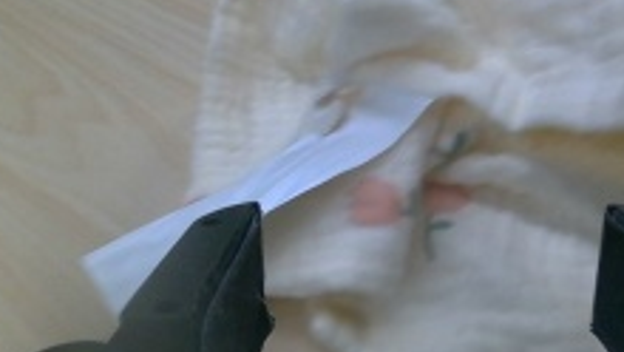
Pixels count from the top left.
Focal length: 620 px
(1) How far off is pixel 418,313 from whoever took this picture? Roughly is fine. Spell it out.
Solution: sixteen centimetres
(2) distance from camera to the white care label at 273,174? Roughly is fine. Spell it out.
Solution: sixteen centimetres
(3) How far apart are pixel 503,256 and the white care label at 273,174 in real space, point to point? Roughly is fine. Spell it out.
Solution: seven centimetres
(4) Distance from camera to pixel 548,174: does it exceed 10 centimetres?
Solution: yes
